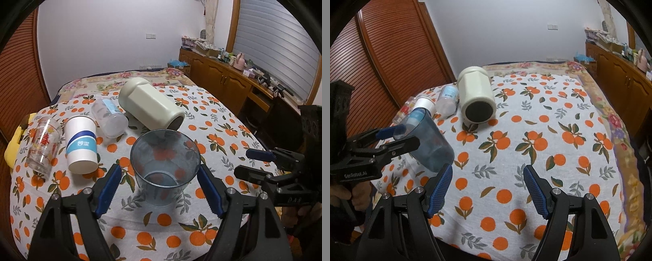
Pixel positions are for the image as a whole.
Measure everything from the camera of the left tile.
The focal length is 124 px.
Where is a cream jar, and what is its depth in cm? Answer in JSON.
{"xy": [149, 104], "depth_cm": 22.5}
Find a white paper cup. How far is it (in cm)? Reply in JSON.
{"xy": [81, 144], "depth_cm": 15.9}
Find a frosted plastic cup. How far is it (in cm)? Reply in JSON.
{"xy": [109, 118], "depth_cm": 21.4}
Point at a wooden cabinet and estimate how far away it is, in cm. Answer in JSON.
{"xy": [221, 78], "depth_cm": 134.5}
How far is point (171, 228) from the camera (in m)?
0.14
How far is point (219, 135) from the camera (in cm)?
28.8
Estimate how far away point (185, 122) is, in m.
0.31
